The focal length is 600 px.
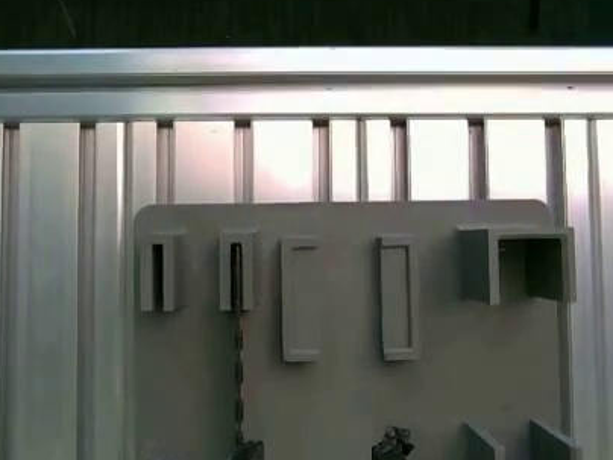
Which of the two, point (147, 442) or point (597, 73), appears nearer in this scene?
point (147, 442)

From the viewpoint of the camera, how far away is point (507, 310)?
305mm

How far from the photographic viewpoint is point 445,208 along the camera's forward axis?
0.994 feet

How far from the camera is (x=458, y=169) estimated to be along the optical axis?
0.310m

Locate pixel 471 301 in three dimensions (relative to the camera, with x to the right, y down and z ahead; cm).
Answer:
(8.1, 3.5, 30.3)

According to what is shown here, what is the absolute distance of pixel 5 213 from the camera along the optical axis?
296mm

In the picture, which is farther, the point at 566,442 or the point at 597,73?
the point at 597,73

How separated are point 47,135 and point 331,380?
0.188 m

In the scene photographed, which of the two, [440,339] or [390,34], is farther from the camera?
[390,34]

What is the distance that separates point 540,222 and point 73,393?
249mm

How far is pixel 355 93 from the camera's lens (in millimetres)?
308

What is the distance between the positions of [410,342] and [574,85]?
158 millimetres

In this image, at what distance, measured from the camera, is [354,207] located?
0.298 metres

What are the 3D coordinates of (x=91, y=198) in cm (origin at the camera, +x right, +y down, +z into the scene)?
(-10.9, -1.6, 29.9)

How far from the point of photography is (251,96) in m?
0.304

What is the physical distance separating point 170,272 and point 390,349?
11.0 centimetres

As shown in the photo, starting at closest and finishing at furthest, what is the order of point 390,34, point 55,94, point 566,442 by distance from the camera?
1. point 566,442
2. point 55,94
3. point 390,34

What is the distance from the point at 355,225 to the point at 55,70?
17.1 centimetres

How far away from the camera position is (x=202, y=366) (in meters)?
0.294

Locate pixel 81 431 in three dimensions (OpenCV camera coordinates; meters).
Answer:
(-0.113, 0.101, 0.298)

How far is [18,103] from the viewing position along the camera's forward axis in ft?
0.971

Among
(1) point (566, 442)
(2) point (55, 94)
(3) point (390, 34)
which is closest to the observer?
(1) point (566, 442)

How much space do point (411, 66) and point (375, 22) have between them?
84.0cm
